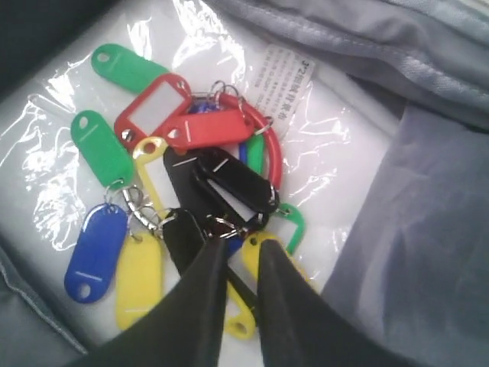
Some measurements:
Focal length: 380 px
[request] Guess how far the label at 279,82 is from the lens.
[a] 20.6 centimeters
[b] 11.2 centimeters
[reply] [a]
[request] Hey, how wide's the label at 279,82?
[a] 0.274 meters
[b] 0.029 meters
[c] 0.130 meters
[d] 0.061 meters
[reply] [b]
